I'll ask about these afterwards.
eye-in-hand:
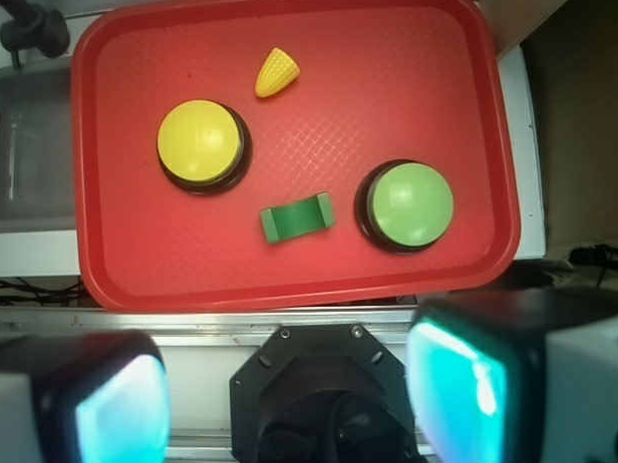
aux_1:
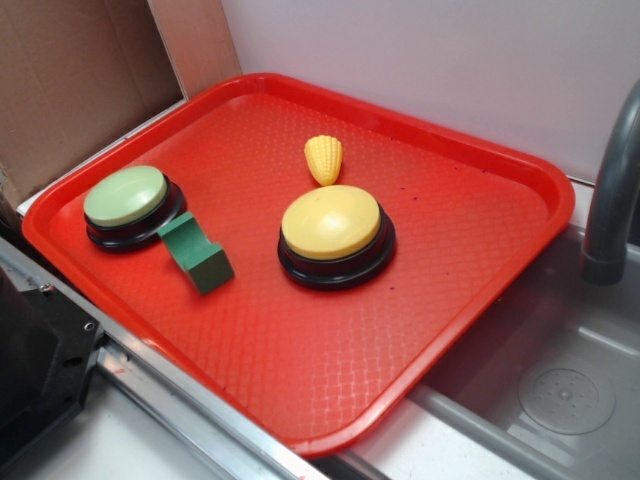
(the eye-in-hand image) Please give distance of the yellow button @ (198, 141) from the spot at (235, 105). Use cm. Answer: Just about 5.9 centimetres.
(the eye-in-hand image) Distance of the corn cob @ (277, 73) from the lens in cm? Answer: Somewhere near 29.4 centimetres.
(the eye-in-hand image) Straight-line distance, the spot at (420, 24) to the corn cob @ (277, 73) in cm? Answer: ~15.9 centimetres
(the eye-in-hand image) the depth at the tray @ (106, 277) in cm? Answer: Close to 28.6 centimetres.
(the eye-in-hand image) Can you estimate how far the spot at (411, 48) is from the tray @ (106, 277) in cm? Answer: Estimated: 36.3 centimetres.
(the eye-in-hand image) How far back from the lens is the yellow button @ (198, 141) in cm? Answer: Roughly 27.4 centimetres.
